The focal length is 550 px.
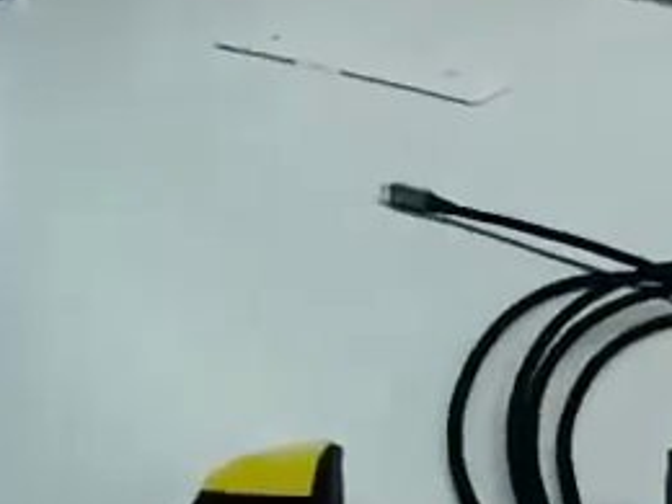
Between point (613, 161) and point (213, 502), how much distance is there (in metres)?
0.27

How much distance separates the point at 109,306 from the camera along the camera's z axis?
0.21 m

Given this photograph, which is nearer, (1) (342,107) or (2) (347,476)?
(2) (347,476)

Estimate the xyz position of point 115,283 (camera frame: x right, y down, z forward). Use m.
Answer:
(-0.097, 0.014, 0.223)

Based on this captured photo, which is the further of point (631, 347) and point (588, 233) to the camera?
point (588, 233)

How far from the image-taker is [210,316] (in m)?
0.20

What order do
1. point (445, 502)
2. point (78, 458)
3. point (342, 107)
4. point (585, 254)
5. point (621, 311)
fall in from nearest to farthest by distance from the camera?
point (445, 502) → point (78, 458) → point (621, 311) → point (585, 254) → point (342, 107)

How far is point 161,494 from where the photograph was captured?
0.14 metres

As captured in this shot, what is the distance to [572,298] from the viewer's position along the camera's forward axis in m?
0.19

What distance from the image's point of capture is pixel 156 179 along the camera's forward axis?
0.29 metres

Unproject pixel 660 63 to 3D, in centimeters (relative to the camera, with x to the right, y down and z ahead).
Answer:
(30.1, -18.3, 43.0)

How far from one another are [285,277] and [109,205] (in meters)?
0.12

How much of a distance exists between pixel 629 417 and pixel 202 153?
264 mm

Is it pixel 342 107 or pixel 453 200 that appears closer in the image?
pixel 453 200

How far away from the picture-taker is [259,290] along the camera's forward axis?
21.2 centimetres

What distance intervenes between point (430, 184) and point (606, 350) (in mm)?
131

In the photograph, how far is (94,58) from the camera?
550 mm

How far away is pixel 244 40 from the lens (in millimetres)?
529

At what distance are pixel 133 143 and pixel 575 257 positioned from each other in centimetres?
27.8

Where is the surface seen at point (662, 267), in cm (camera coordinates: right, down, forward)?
(12.4, 0.7, 18.2)

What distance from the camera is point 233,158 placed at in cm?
30.5

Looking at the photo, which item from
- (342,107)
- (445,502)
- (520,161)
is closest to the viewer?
(445,502)

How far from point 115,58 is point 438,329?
511 mm
